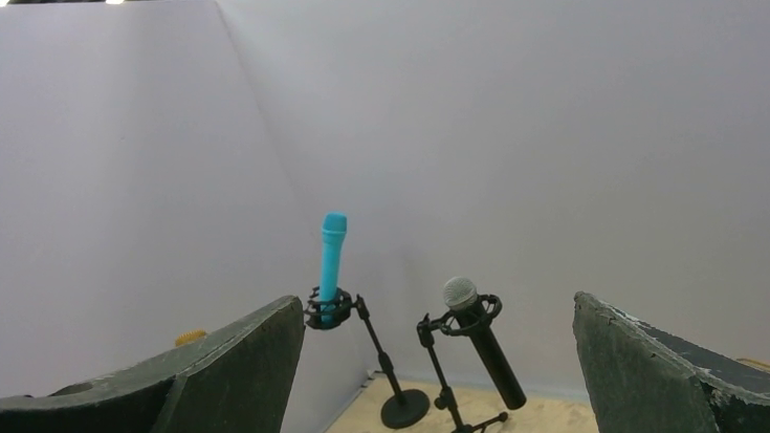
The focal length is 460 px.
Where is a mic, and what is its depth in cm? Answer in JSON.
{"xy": [459, 289], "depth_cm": 66.3}
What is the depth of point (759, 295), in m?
0.64
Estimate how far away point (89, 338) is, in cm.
71.7
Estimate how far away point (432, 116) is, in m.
0.79
